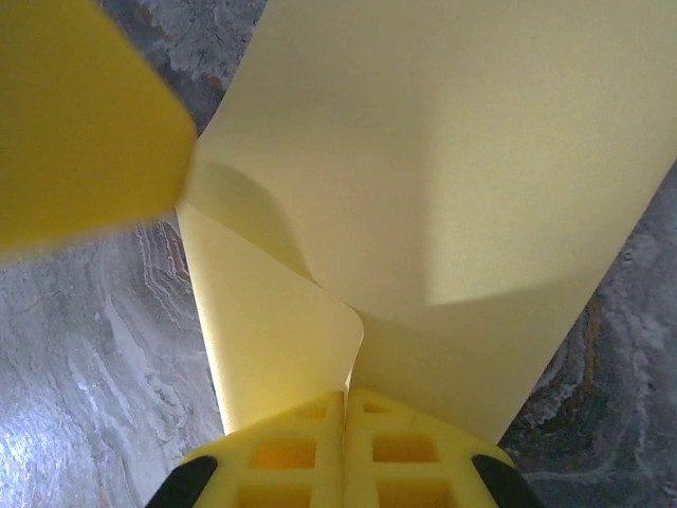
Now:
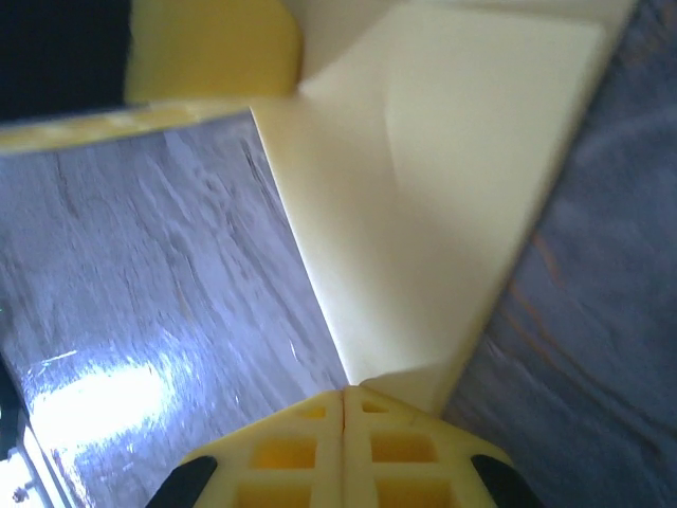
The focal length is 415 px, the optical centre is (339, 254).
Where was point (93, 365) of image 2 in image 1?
out of view
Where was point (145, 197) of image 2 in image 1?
[74, 380]
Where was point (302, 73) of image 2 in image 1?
moved
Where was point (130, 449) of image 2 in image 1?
out of view
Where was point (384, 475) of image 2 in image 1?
on the gripper
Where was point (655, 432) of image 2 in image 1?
out of view
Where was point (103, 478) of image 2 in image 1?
out of view
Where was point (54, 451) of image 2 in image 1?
out of view
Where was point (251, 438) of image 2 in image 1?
on the gripper
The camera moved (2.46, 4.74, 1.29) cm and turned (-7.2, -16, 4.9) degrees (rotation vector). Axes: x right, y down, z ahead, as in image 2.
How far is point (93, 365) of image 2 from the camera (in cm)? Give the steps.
Same point in image 1: out of view, so can't triangulate
Estimated depth ≈ 18.9 cm
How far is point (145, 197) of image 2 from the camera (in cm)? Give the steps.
Same point in image 1: (74, 380)
Lens distortion: small
Corrected for the turn = (74, 380) rotated by (7.2, 16, -4.9) degrees = (228, 328)
Disparity in y = 328 − 197 = 131 px
Pixels from centre = 328 − 254 = 74 px
Depth = (focal length × move down − pixels from centre × move ahead) / disparity = (415 × 4.74 − 74 × 1.29) / 131 = (1967.1 − 95.46) / 131 = 1871.64 / 131 = 14.3 cm
